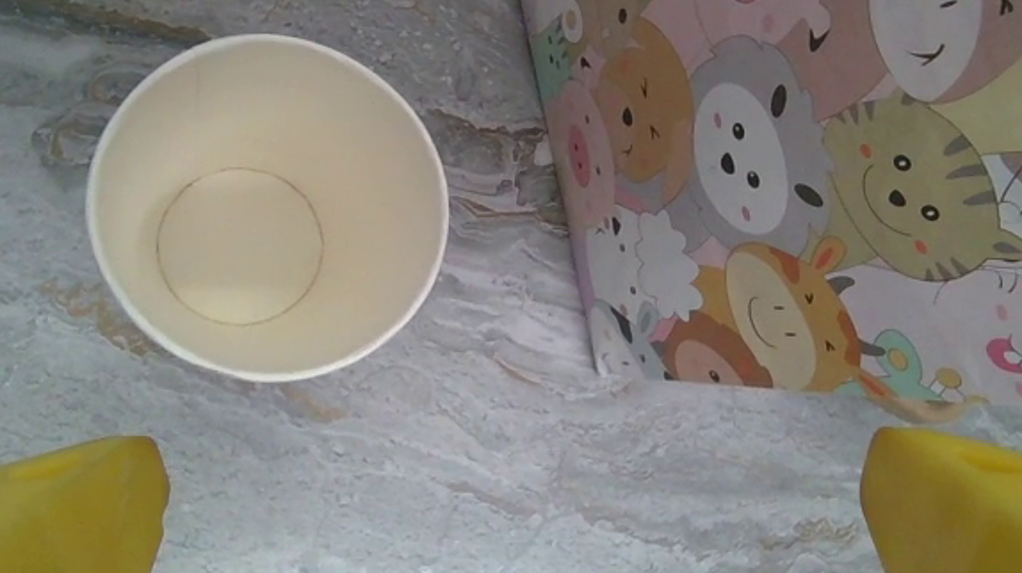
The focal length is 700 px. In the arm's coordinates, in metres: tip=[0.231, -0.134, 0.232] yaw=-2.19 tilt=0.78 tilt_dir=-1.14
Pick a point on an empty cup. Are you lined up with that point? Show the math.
Empty cup: at (269, 207)
Going straight down, the gripper lands at: (275, 393)
Gap right in the picture ≈ -0.010 m
Gap up in the picture ≈ 0.073 m
Picture right, in the arm's axes = (cos(yaw), sin(yaw)) = (cos(-2.19), sin(-2.19)) = (-0.580, -0.814)
Picture up, in the arm's axes = (-sin(yaw), cos(yaw)) = (0.814, -0.580)
Move = gap right × picture right + gap up × picture up = -0.010 × (-0.580, -0.814) + 0.073 × (0.814, -0.580) = (0.065, -0.034) m
Goal = tip + move = (0.231, -0.134) + (0.065, -0.034) = (0.296, -0.168) m
Length of the move = √(0.065² + (-0.034)²) = 0.073 m
Lined up (within 0.02 m)? 0.073 ≥ 0.02, so no
